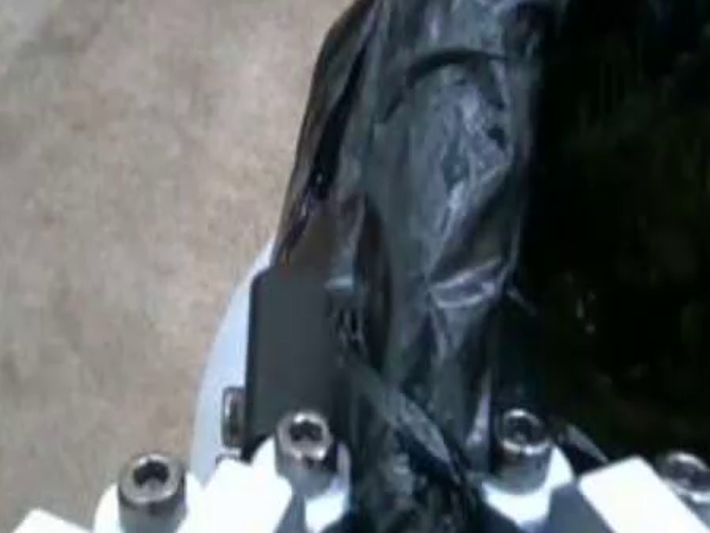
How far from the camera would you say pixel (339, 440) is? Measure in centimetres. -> 10.2 cm
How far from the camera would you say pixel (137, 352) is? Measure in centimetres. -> 59.4 cm
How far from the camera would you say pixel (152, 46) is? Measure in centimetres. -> 76.5 cm
